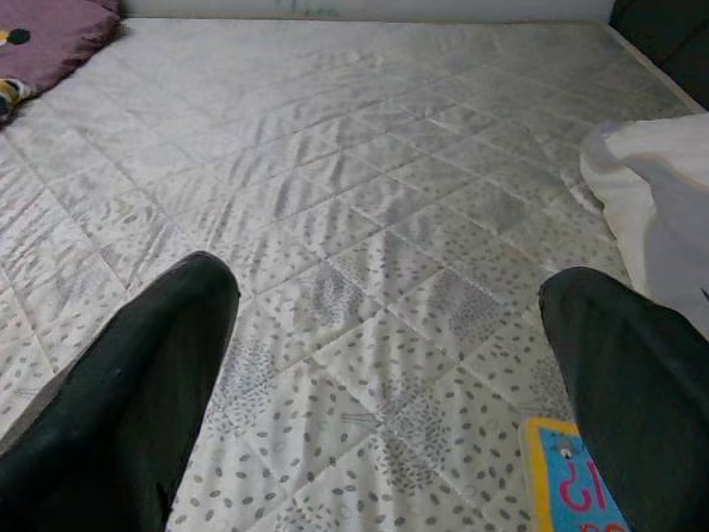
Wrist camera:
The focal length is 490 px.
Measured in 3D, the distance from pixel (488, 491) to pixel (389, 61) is 89.9 cm.
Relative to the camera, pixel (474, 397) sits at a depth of 44.2 cm.
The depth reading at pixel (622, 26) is 112.3 cm.
